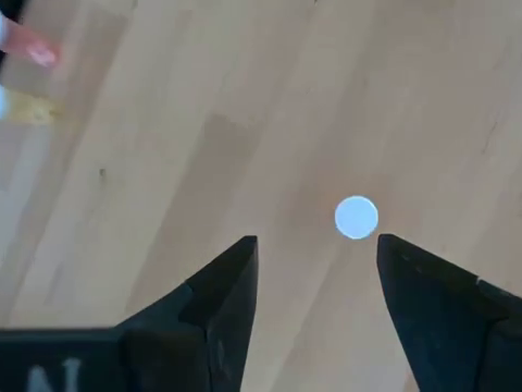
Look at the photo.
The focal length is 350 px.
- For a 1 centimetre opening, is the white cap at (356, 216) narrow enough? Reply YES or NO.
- NO.
